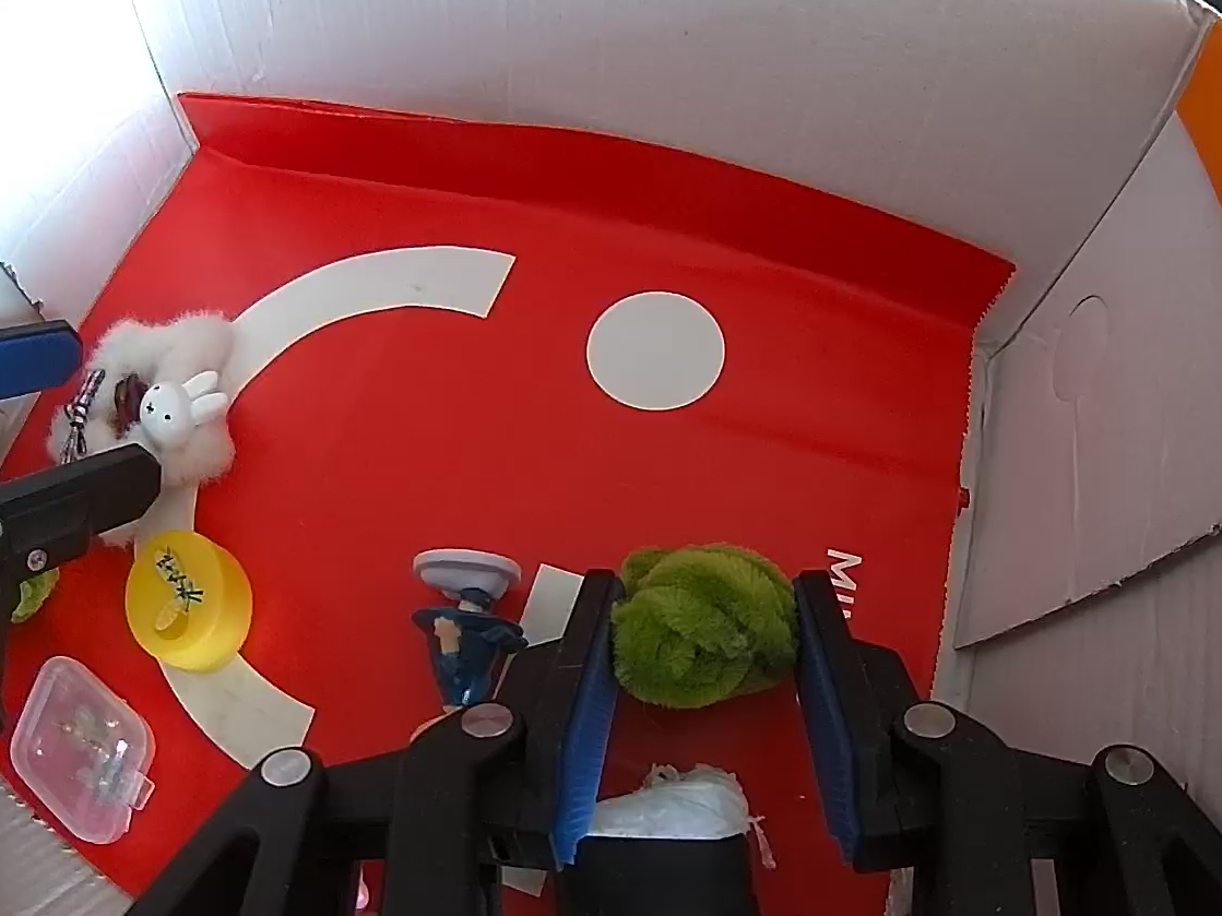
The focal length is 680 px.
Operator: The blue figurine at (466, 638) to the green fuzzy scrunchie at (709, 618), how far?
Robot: 1.7 inches.
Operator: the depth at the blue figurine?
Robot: 4.3 inches.
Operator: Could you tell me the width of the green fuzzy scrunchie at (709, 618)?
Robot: 1.1 inches.
